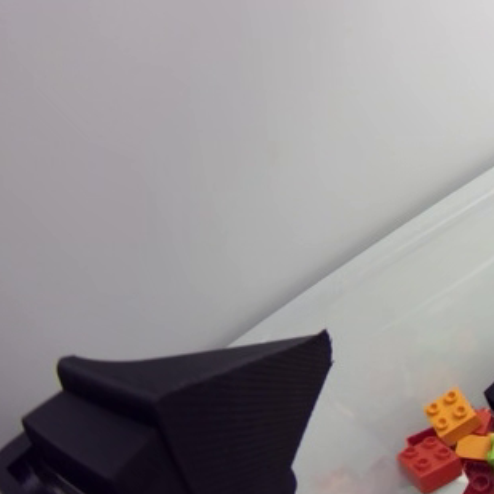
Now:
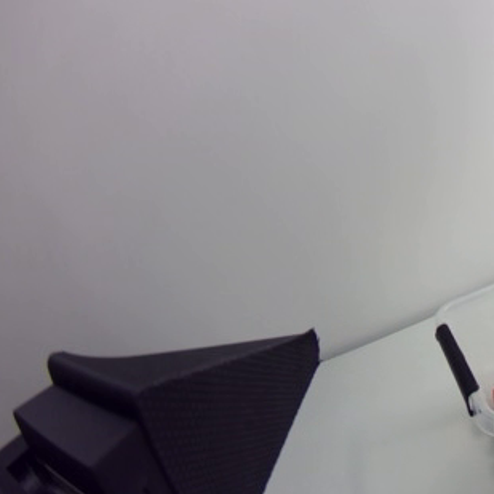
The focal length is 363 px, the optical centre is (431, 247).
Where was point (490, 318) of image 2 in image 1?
[363, 329]
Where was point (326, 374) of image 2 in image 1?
hidden
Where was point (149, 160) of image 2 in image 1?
out of view
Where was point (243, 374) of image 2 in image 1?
on the gripper
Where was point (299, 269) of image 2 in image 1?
[127, 261]
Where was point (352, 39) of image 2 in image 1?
out of view
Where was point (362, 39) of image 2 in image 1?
out of view
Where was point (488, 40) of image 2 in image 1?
out of view
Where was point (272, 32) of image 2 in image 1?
out of view
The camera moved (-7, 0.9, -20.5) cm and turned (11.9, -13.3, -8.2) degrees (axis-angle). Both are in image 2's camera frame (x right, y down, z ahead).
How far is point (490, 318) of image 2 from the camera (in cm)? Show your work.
Match in image 1: (363, 329)
Lens distortion: small
Without the rotation = (363, 329) rotated by (-11.9, 13.3, 8.2) degrees = (429, 406)
Disparity in y = 406 − 318 = 88 px
Pixels from centre = 406 − 247 = 159 px
Depth = (focal length × move down − pixels from centre × move ahead) ÷ disparity = (363 × 0.9 − 159 × (-20.5)) ÷ 88 = (326.7 − (-3259.5)) ÷ 88 = 3586.2 ÷ 88 = 40.8 cm
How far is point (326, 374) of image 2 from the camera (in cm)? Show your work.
Match in image 1: hidden, so can't triangulate
Depth ≈ 64.0 cm
